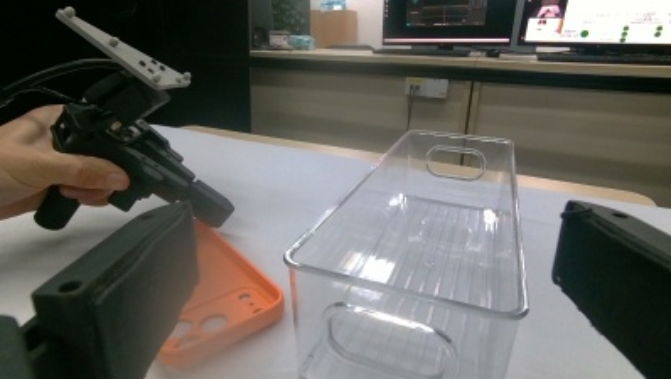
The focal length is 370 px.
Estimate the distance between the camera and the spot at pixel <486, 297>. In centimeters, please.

24.7 cm

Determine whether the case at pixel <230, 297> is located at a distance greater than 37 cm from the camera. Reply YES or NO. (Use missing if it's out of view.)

NO

